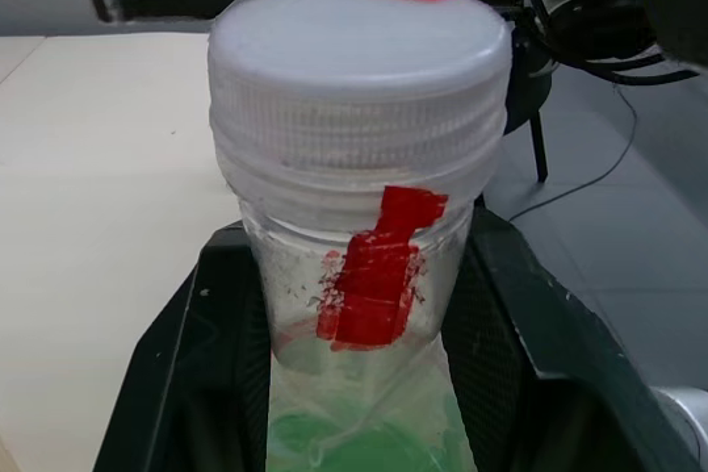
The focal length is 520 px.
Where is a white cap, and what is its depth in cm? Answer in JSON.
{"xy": [371, 115], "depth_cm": 5.2}
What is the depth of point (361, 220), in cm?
5.7
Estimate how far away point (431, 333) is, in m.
0.07
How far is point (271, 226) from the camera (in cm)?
6.3
